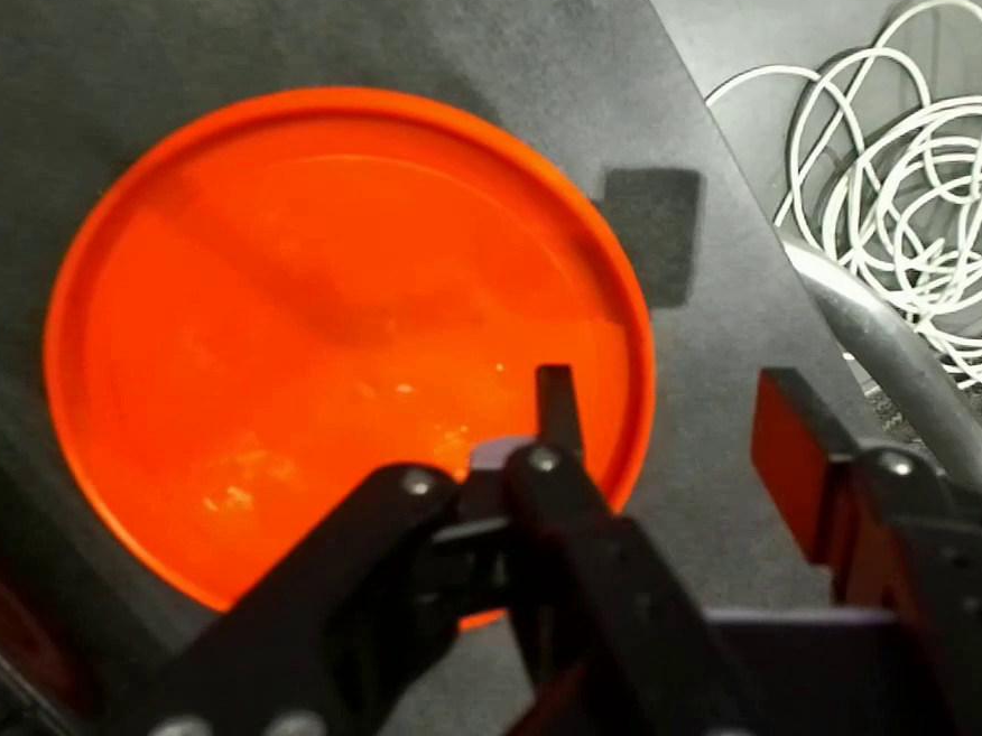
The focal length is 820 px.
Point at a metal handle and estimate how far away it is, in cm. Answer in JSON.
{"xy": [905, 360], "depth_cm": 32.6}
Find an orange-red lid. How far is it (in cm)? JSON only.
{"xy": [311, 277], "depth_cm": 21.0}
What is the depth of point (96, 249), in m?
0.200
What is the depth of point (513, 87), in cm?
19.7
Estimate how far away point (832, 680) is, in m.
0.085
